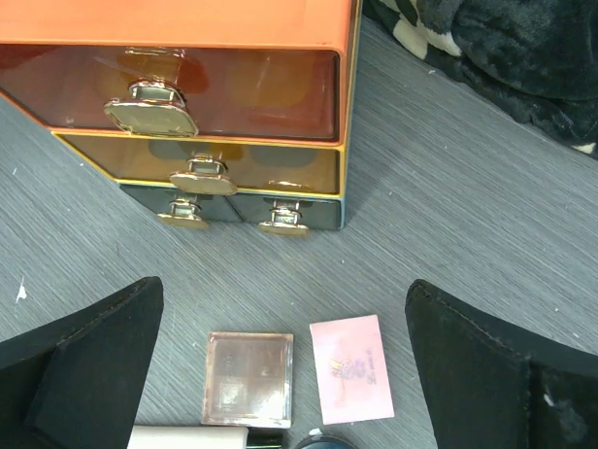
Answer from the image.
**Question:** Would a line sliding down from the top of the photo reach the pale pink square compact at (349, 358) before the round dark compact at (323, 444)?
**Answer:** yes

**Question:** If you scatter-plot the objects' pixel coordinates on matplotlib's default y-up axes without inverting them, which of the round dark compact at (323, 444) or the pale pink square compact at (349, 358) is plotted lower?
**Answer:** the pale pink square compact

